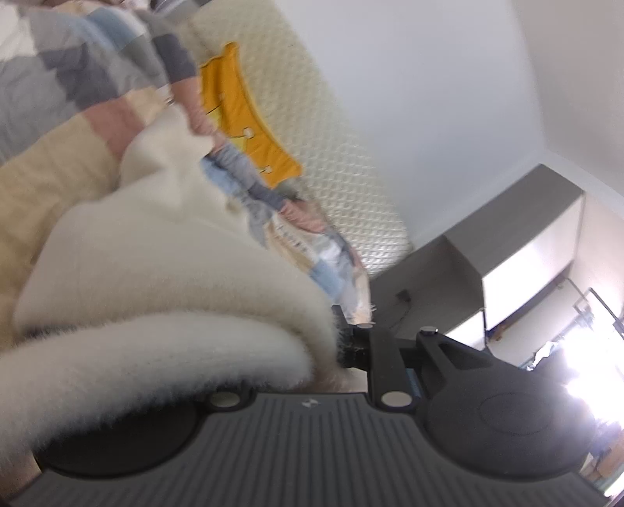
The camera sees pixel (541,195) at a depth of 66.1 in.
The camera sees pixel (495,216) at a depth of 72.1 in.
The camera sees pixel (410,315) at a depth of 84.9 in.
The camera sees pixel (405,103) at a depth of 58.8 in.
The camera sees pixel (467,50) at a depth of 52.2 in.
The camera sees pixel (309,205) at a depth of 59.6 in.
